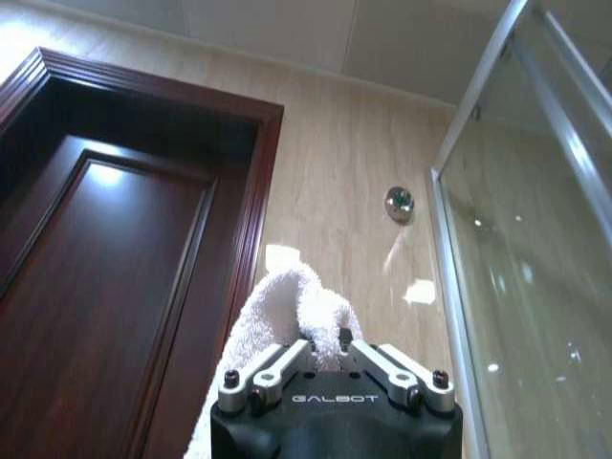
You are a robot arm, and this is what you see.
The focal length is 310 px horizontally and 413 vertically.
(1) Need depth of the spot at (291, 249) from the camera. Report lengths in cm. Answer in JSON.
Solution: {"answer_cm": 84}
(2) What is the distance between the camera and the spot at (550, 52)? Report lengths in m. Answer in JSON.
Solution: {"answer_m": 0.63}
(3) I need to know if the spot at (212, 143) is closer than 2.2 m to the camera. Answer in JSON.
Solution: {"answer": true}
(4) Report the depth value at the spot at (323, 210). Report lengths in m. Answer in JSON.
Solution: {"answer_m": 0.91}
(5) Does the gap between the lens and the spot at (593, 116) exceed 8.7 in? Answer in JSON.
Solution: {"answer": true}
